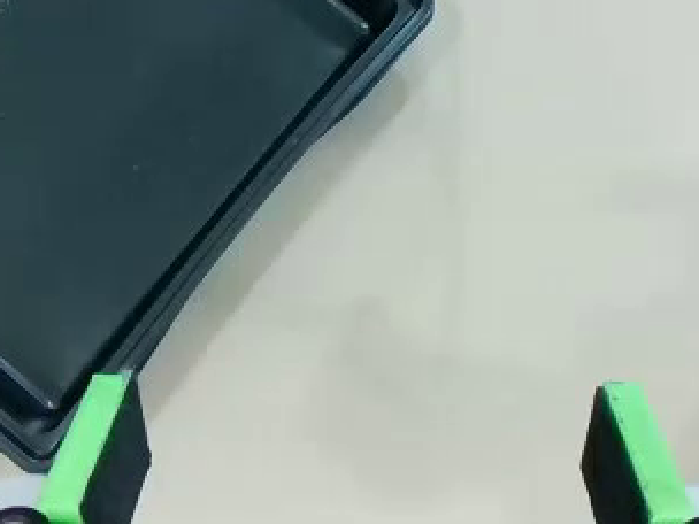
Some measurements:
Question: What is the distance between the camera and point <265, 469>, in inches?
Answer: 10.2 in

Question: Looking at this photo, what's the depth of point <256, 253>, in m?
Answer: 0.262 m

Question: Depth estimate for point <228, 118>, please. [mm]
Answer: 262 mm

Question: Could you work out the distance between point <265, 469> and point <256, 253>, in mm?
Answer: 70 mm

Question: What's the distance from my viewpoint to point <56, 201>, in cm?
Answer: 25.3 cm

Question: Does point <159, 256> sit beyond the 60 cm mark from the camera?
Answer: nope

